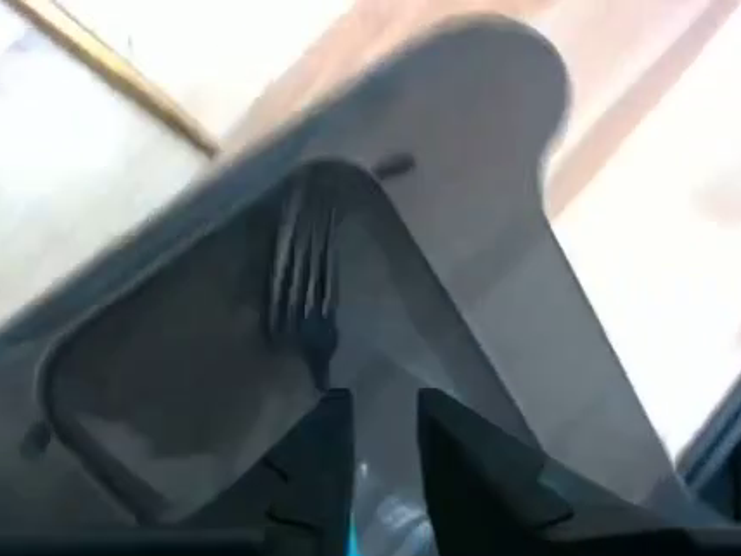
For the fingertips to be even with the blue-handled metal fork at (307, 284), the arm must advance 75 mm.
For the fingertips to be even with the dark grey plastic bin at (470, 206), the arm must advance 100 mm.
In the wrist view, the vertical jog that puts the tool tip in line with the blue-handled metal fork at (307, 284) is 4 mm up.
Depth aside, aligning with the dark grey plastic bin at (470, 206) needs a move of 37 mm to the right and 25 mm up.
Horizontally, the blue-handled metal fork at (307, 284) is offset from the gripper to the left.
